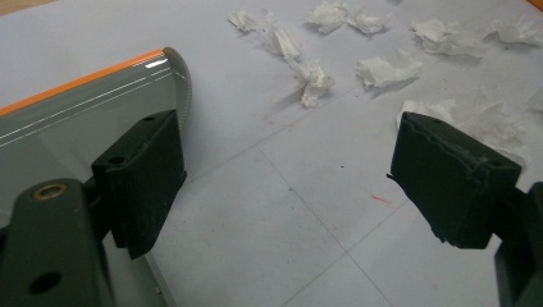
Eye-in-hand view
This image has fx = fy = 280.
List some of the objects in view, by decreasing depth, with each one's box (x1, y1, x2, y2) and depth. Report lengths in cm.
1. crumpled white tissue: [228, 10, 266, 32]; 28.3 cm
2. crumpled white tissue: [347, 9, 393, 35]; 27.7 cm
3. crumpled white tissue: [411, 19, 488, 58]; 26.2 cm
4. crumpled white tissue: [492, 18, 543, 47]; 25.9 cm
5. crumpled white tissue: [261, 26, 302, 59]; 25.2 cm
6. crumpled white tissue: [357, 49, 423, 88]; 23.7 cm
7. crumpled white tissue: [287, 60, 336, 107]; 22.3 cm
8. crumpled white tissue: [396, 95, 528, 168]; 19.3 cm

